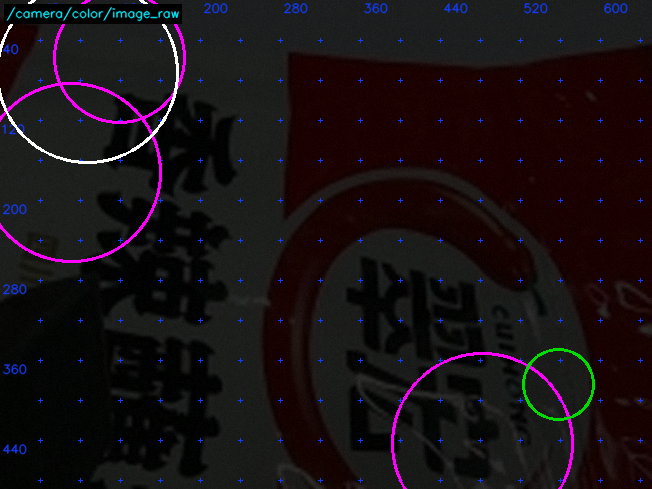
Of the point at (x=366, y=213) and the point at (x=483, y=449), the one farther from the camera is the point at (x=366, y=213).
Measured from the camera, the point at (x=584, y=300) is fifteen centimetres away.
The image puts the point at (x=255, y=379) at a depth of fourteen centimetres.
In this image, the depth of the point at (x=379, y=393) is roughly fourteen centimetres.
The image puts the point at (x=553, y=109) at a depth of eighteen centimetres.
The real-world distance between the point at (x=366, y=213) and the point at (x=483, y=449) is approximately five centimetres.
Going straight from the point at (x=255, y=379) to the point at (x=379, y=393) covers two centimetres.
